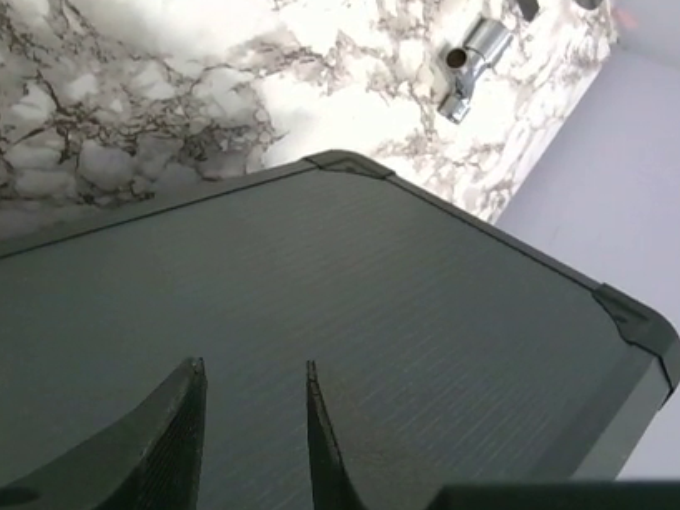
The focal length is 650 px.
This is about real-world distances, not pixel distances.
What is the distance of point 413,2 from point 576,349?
0.290m

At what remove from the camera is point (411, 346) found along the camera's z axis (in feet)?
0.850

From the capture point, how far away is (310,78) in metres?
0.419

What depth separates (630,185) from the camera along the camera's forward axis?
931mm

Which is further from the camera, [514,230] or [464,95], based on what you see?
[514,230]

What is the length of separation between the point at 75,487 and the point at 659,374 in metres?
0.255

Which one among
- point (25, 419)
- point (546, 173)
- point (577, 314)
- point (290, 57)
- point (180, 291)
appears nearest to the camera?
point (25, 419)

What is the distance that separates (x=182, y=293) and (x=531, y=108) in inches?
24.74

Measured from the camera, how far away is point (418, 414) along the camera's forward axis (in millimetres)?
227

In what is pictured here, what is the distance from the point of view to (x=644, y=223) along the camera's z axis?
920 millimetres

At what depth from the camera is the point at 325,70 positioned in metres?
0.428

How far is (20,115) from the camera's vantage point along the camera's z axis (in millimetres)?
272

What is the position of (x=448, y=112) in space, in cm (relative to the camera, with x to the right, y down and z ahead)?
(9.4, -12.5, 59.1)

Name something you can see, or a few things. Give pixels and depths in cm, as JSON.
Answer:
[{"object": "raised lid", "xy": [413, 313], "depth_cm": 27.8}]

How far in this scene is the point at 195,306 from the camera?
258 mm

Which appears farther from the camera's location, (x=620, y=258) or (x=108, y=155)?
(x=620, y=258)

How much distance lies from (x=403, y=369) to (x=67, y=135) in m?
0.187

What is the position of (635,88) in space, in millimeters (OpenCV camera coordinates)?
(404, -227, 938)
